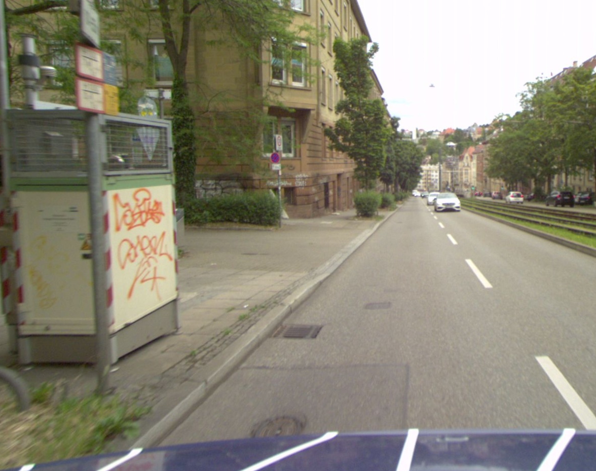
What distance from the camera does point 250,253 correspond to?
12.8 m

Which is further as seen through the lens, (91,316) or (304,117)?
(304,117)

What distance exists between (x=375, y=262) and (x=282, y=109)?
9454 millimetres

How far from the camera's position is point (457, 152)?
195 ft

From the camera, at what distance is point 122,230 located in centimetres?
423

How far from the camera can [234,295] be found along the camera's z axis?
24.9 ft

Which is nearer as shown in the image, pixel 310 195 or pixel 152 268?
pixel 152 268

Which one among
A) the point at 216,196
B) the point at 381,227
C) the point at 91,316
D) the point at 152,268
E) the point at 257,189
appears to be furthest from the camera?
the point at 216,196

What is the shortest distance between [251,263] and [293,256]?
4.83ft

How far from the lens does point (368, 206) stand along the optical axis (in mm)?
23031

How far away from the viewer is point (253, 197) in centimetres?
1865

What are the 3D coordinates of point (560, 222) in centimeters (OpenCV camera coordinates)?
(1327, -54, 2113)

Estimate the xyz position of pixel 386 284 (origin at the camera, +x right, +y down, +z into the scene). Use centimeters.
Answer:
(164, 89, 834)

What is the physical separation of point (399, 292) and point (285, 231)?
35.6 ft

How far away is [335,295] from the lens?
771 cm

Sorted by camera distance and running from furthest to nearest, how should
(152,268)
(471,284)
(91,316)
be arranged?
1. (471,284)
2. (152,268)
3. (91,316)

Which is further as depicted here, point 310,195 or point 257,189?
point 310,195

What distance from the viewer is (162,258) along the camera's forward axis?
4.71m

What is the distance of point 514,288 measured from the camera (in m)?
7.61

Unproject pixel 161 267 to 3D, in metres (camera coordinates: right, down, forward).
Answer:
(-1.18, 0.28, 4.74)

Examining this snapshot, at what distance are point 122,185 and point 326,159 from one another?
23.5 m

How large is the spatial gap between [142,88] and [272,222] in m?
7.79

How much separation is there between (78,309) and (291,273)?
19.6 ft
